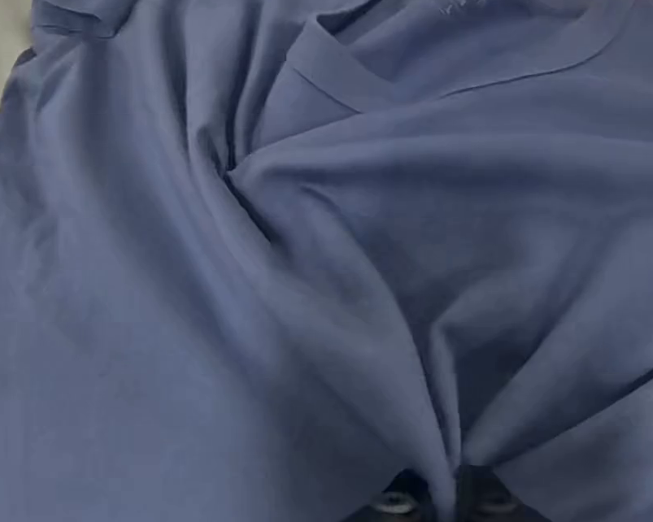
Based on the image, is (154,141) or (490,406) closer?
(490,406)

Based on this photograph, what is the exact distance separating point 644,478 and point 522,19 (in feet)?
0.583

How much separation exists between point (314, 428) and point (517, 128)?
0.117 metres

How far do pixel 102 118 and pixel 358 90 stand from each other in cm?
11.2

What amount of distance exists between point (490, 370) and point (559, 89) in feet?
0.346

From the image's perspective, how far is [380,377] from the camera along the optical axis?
120 millimetres

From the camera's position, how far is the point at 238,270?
144mm

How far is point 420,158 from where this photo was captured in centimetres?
14.3

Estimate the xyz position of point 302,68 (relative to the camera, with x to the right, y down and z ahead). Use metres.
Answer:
(-0.011, -0.070, 0.163)

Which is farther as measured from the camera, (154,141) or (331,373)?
(154,141)

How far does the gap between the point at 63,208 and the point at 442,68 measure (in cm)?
15.8

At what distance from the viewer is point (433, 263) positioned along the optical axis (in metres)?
0.138

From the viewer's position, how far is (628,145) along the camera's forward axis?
5.15 inches

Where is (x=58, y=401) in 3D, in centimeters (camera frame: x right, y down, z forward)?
(-10.8, 5.2, 16.1)

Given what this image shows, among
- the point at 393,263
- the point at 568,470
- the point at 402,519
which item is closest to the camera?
the point at 402,519

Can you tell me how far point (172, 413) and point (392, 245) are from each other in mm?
90

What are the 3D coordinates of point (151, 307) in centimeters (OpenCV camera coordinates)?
(-5.9, 1.5, 15.0)

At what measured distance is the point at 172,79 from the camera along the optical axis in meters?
0.184

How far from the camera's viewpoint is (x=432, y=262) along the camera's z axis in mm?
138

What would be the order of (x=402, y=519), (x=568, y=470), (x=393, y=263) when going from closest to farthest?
(x=402, y=519)
(x=568, y=470)
(x=393, y=263)

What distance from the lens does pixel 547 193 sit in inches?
5.33

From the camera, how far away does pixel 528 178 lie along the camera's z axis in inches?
5.40
